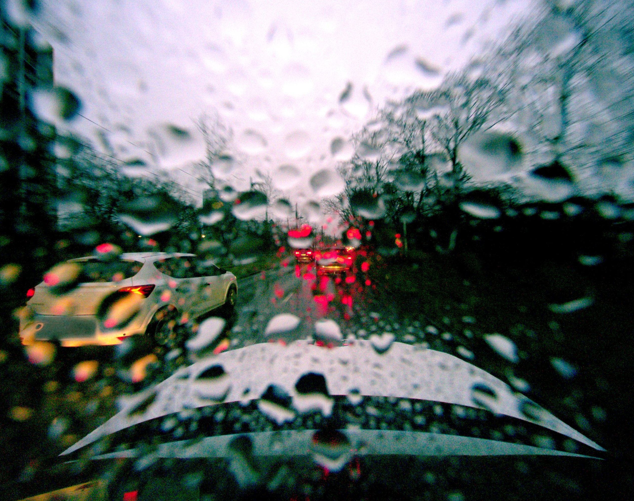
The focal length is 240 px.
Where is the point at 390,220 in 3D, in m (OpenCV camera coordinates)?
(10.83, -4.29, 35.06)

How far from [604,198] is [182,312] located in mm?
12913

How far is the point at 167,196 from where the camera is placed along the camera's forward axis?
22.7 m

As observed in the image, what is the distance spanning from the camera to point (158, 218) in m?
38.5

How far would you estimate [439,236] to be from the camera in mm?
15987

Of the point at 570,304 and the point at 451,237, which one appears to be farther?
the point at 451,237

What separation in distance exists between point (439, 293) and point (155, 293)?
631 centimetres

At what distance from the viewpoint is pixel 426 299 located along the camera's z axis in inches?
232

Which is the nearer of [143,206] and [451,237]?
[451,237]

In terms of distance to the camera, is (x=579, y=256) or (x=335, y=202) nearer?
(x=579, y=256)

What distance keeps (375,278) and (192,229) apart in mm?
57580

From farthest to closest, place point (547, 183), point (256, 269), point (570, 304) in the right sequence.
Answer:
point (256, 269)
point (547, 183)
point (570, 304)

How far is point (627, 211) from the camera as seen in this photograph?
7.47m

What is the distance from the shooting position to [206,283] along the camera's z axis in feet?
17.0

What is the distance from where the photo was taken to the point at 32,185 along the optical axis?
1308cm

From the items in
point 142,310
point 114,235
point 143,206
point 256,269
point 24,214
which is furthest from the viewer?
point 24,214

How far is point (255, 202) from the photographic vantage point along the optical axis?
22.9m

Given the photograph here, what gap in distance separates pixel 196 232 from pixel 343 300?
5665 centimetres

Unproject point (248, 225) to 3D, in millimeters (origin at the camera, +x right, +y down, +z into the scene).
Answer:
(-12140, -4482, 43905)

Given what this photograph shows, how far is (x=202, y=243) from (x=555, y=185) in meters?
56.6

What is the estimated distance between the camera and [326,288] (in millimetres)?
11272

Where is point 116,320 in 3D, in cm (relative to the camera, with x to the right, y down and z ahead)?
(-238, 82, 299)

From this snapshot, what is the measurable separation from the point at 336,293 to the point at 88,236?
116 ft
